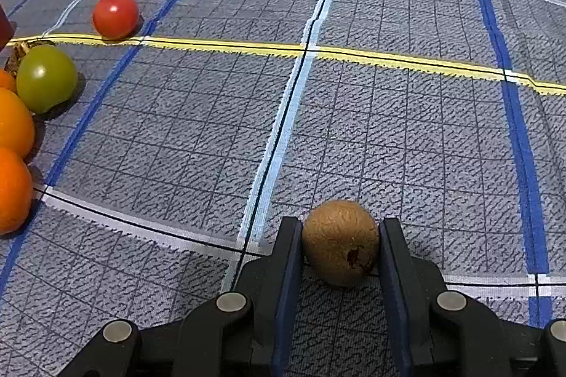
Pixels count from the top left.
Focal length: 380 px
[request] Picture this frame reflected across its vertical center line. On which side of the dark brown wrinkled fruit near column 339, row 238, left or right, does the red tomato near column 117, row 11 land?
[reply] right
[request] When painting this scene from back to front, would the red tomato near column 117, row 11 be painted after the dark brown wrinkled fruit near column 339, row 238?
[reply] no
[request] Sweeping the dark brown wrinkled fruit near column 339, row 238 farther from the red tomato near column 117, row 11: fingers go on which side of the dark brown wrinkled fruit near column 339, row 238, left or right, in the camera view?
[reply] left
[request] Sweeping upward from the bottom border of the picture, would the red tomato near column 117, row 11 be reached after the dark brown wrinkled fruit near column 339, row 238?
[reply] yes
